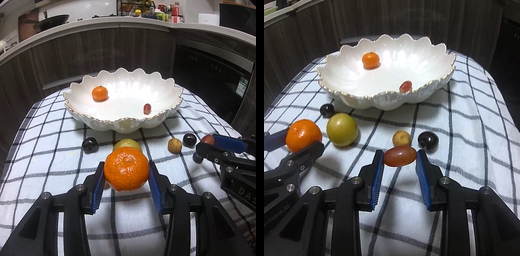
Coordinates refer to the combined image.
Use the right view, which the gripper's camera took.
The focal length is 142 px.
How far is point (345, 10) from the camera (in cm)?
63.4
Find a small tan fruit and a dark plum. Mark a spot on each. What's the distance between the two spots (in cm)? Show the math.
Small tan fruit: at (402, 138), depth ≈ 18.4 cm
Dark plum: at (428, 139), depth ≈ 18.0 cm
Offset across the image ≈ 3.4 cm
Depth offset = 18.4 − 18.0 = 0.4 cm
Distance = √(offset across the image² + depth offset²) = √(3.4² + 0.4²) = 3.4 cm
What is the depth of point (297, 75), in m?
0.36
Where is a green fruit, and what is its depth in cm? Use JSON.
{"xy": [342, 129], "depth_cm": 17.9}
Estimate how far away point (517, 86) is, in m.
0.46
